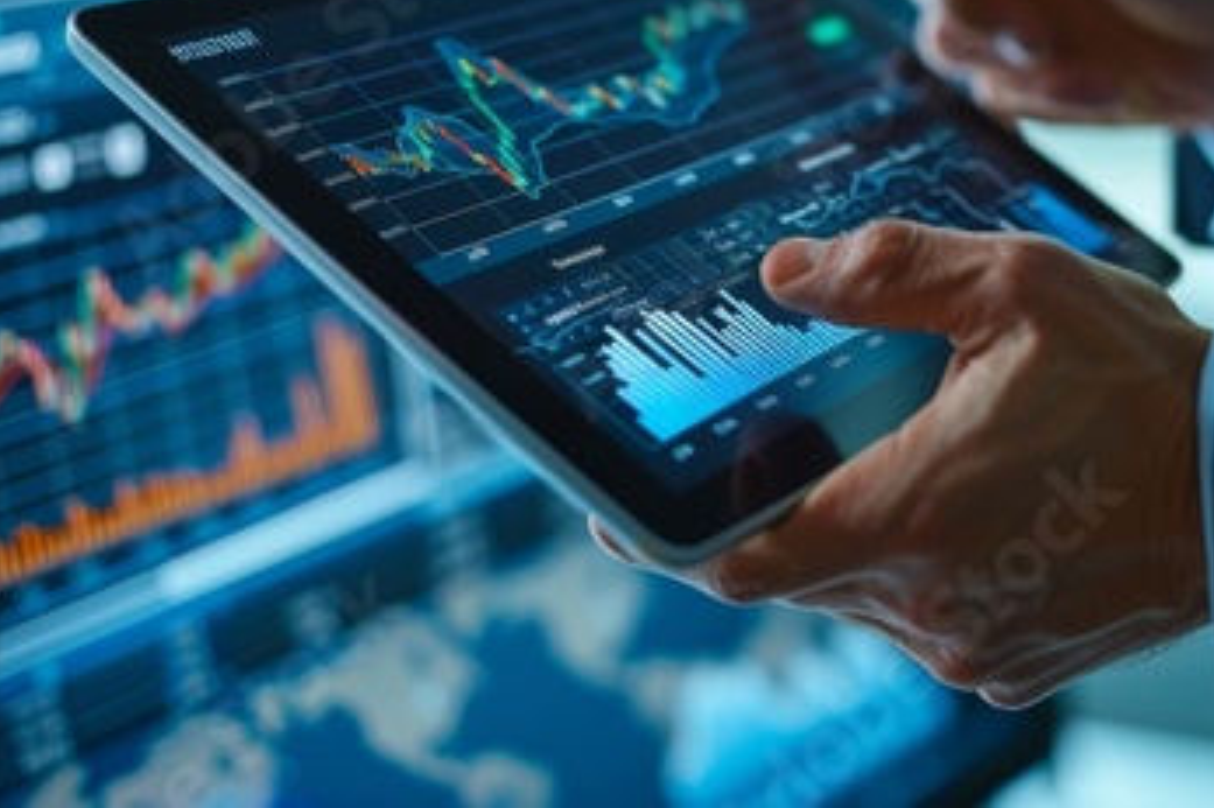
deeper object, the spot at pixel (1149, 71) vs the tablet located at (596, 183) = spot at pixel (1149, 71)
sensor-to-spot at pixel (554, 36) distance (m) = 0.715
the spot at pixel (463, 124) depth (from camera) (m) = 0.670
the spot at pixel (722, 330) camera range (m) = 0.655
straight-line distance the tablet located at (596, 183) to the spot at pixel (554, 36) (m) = 0.053
